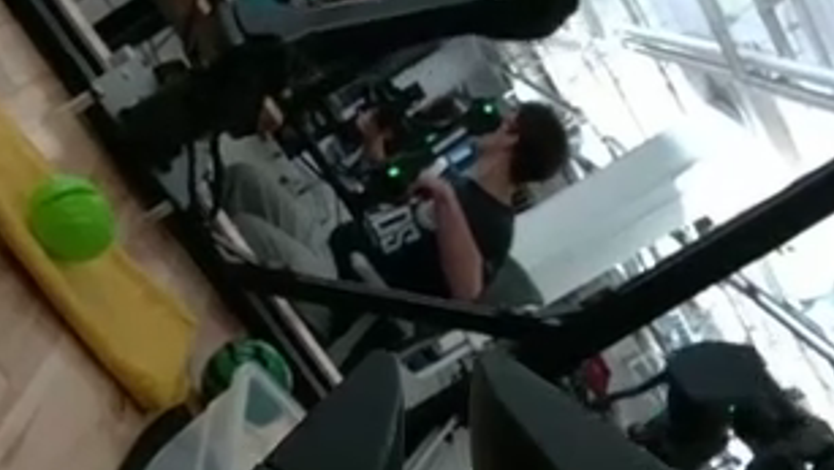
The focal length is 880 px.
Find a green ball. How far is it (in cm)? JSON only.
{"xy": [71, 221], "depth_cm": 50.2}
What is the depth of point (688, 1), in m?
4.763
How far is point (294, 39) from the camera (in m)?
0.720
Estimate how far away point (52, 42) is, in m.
0.710
